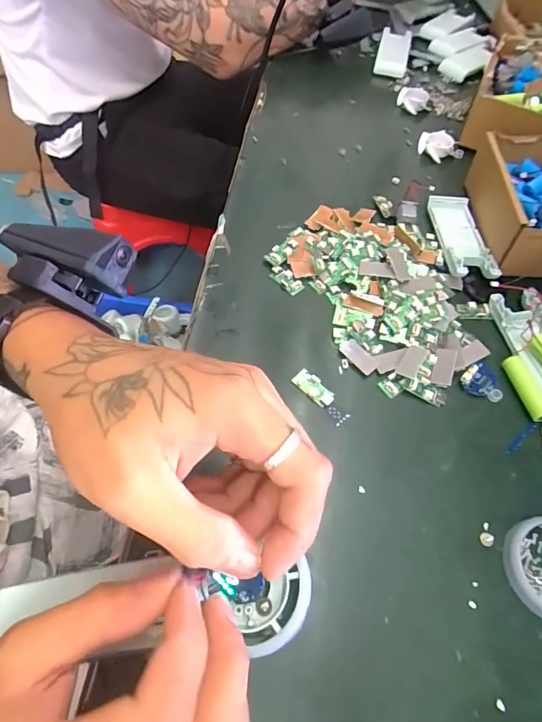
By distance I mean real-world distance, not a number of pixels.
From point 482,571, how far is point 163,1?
0.622 meters

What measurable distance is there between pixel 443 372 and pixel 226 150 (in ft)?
1.808

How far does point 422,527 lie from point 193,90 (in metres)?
0.791

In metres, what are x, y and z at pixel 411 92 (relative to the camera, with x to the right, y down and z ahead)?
(0.164, -0.314, 0.515)

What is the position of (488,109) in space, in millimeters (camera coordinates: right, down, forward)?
(217, -251, 439)

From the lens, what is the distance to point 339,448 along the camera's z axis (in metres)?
0.298

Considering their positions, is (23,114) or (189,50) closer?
(189,50)

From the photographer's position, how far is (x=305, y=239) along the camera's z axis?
38.7 cm

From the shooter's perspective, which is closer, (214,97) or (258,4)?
(258,4)

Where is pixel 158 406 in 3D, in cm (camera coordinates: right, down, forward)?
(-4.4, 1.8, 17.2)

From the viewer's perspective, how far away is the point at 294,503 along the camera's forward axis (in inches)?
6.98

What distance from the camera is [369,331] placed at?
0.341 meters

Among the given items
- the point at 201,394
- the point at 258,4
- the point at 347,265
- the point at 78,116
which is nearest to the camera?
the point at 201,394

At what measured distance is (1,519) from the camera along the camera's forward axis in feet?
1.276

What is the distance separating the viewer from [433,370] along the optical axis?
0.328m

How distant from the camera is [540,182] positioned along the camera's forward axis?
38.9 cm

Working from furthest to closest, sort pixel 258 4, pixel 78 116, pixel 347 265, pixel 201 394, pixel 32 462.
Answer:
pixel 78 116 → pixel 258 4 → pixel 32 462 → pixel 347 265 → pixel 201 394

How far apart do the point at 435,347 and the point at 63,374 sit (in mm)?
260

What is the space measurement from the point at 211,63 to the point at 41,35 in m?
0.267

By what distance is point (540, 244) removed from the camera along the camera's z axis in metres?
0.347

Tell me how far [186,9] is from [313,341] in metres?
0.432

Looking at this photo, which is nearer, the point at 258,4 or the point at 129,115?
the point at 258,4

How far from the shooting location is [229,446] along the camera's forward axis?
0.176m
